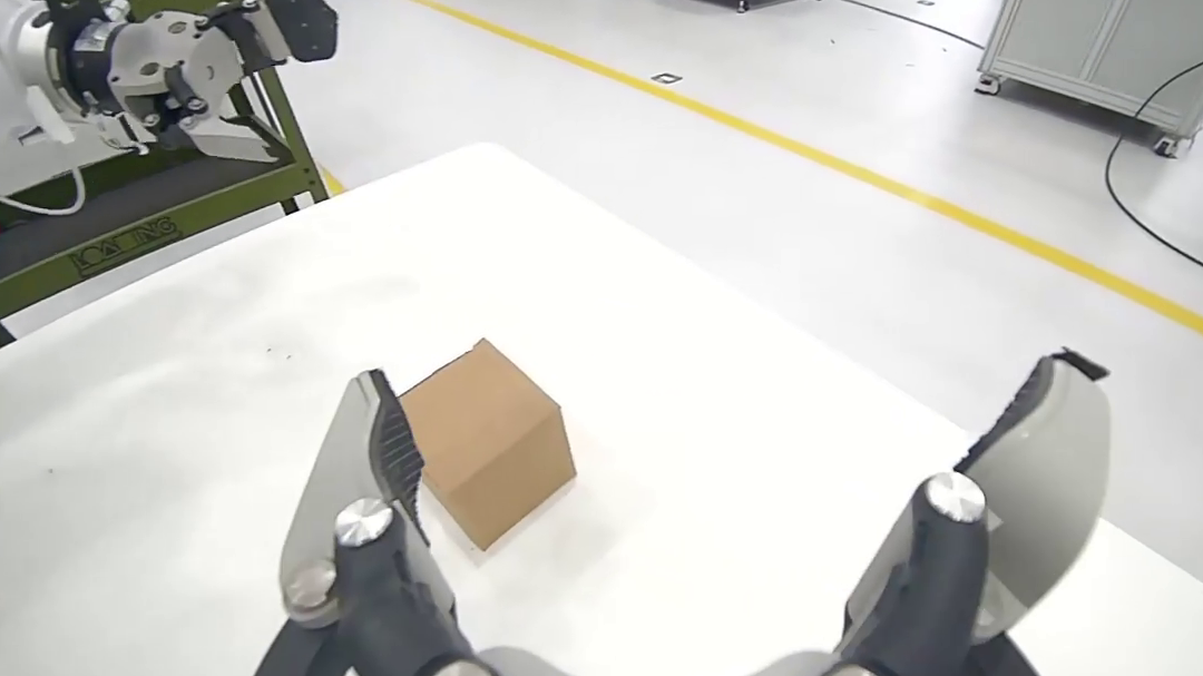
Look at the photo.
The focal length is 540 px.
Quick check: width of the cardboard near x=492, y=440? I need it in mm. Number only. 83
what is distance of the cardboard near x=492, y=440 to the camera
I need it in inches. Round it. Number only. 13
